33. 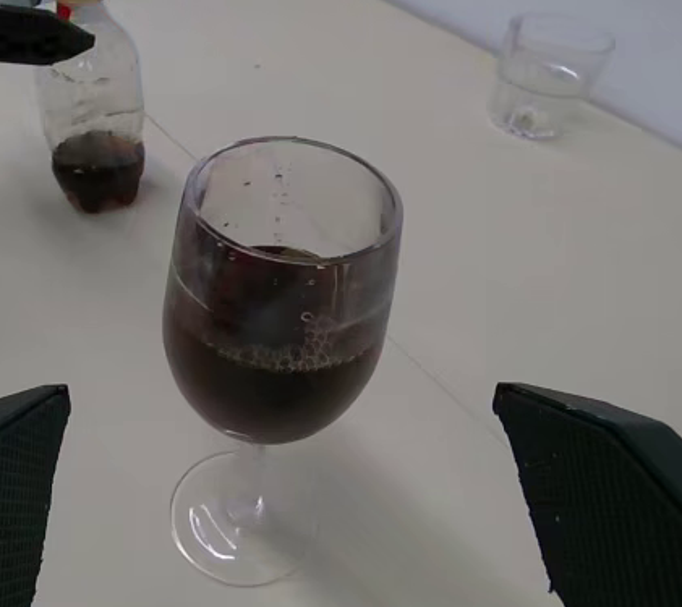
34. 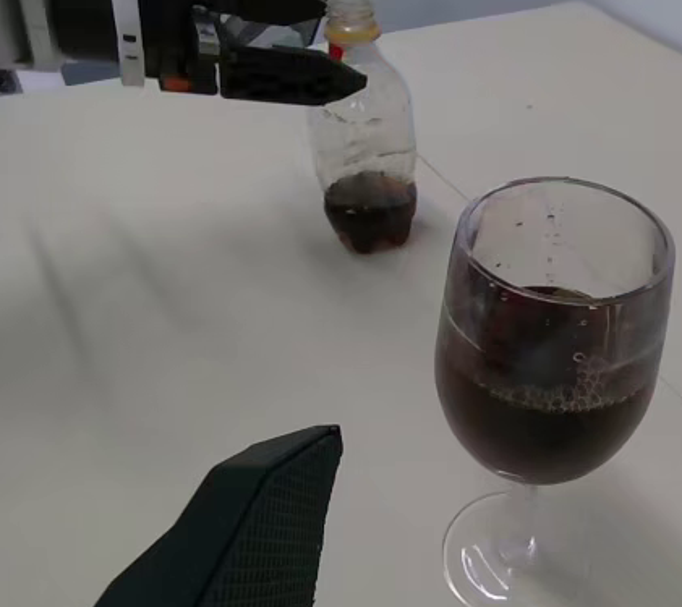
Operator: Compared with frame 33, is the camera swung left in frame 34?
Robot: yes
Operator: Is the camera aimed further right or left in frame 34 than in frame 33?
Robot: left
